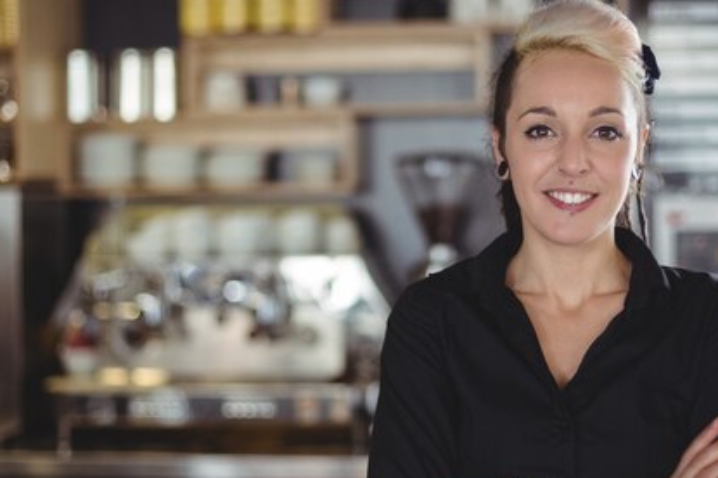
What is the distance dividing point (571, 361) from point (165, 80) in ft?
10.6

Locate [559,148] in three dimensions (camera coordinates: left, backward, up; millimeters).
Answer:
(-268, -1610, 121)

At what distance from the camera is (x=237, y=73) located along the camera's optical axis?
4.64 meters

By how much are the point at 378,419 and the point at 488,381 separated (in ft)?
0.54

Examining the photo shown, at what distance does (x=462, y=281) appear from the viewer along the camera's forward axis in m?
1.71

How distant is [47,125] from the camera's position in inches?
178

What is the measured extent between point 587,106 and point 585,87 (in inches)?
1.0

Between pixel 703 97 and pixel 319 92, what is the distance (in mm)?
1379

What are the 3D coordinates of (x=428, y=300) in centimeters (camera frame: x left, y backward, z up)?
(-10, -168, -9)

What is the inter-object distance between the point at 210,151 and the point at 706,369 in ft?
10.7

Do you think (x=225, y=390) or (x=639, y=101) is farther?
(x=225, y=390)

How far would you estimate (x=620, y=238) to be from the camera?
68.9 inches

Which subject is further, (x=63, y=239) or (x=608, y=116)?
(x=63, y=239)

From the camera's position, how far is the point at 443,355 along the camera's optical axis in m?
1.64

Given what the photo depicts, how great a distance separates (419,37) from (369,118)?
1.36 feet

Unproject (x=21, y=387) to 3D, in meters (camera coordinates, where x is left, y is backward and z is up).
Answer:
(1.22, -4.40, -0.53)

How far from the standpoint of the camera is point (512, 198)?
179 centimetres

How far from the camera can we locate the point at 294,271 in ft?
14.1

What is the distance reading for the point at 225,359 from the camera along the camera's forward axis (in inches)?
167

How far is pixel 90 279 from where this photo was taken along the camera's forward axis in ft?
14.0
